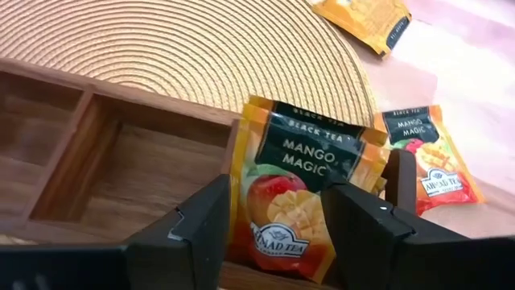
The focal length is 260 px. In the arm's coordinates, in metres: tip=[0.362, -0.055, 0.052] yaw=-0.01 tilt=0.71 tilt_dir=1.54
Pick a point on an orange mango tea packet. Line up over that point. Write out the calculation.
Orange mango tea packet: at (302, 189)
Spot straight below the gripper: (279, 193)
Error right in the picture: about 0.010 m
Error up in the picture: about 0.001 m
Picture right, in the arm's axes = (cos(yaw), sin(yaw)) = (cos(-0.01), sin(-0.01)) = (1.000, -0.010)
Picture up, in the arm's axes = (-sin(yaw), cos(yaw)) = (0.010, 1.000)
Move = error right * picture right + error up * picture up = 0.010 * (1.000, -0.010) + 0.001 * (0.010, 1.000) = (0.010, 0.001) m
New position = tip + move = (0.362, -0.055) + (0.010, 0.001) = (0.372, -0.054) m
Length of the move = sqrt(0.010^2 + 0.001^2) = 0.010 m
Lined up to begin with (within 0.02 m)? 0.010 < 0.02, so yes
